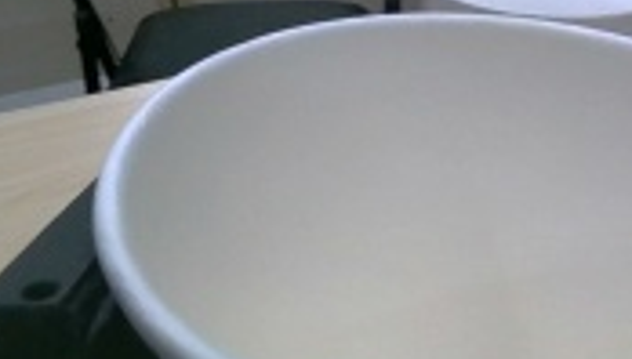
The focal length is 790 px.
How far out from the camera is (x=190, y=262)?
8.7cm

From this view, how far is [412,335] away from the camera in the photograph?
11.6 centimetres

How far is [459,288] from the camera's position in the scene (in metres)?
0.114

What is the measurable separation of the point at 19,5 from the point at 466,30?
1496 millimetres

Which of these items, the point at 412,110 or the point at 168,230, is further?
the point at 412,110

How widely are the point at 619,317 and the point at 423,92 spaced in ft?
0.127

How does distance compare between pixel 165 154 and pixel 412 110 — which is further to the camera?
pixel 412 110

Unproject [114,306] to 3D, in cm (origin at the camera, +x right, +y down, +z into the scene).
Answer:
(-1.8, 1.2, 7.6)

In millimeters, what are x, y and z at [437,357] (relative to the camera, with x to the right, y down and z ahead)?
(18, 26, 117)

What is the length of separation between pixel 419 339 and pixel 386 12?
3.429 ft

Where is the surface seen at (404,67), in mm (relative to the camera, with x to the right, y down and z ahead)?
(12, -15, 101)

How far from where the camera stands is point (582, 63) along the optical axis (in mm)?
96

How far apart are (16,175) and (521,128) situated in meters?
0.367

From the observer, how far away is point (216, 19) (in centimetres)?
130.1

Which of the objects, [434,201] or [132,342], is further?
[434,201]

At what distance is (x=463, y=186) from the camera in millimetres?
109

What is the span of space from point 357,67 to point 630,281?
4.4 centimetres

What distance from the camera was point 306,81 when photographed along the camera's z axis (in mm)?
97

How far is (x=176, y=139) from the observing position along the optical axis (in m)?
0.085

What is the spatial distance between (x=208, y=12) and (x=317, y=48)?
1.282 metres

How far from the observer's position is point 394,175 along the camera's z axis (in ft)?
0.351
